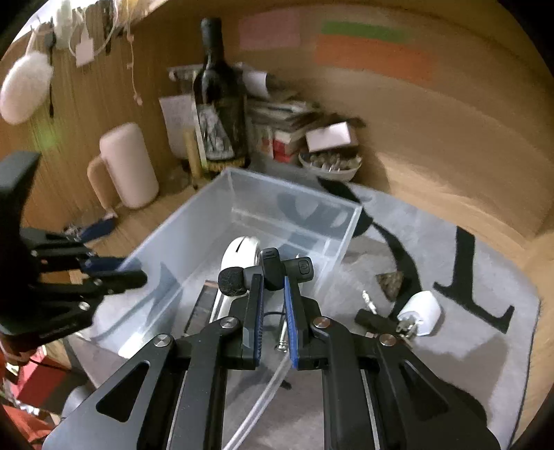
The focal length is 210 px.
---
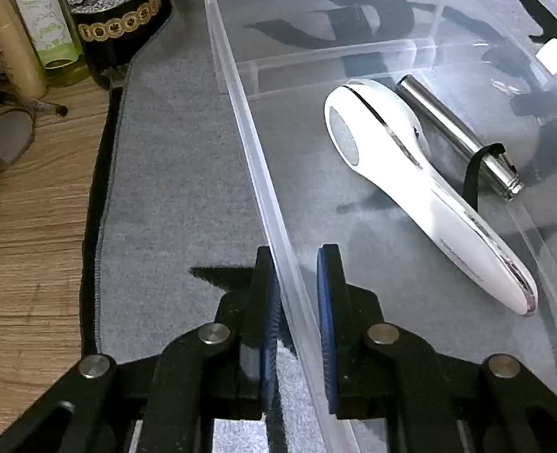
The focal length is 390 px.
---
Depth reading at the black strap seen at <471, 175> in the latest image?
19.7cm
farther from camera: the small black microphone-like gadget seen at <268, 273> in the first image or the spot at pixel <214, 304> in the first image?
the spot at pixel <214, 304> in the first image
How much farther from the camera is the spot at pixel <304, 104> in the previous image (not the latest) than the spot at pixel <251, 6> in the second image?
12.2cm
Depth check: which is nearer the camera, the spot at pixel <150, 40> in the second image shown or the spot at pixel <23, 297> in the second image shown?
the spot at pixel <23, 297> in the second image shown
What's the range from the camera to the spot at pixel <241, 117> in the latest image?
13.8cm
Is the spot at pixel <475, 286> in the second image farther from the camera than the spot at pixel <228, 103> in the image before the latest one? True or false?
false
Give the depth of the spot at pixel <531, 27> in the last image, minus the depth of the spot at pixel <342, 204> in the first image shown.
8.7cm
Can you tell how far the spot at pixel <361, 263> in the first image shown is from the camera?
23.7cm
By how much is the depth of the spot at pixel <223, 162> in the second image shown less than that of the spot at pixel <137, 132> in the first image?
6.2cm
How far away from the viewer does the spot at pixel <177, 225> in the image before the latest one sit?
20.3cm
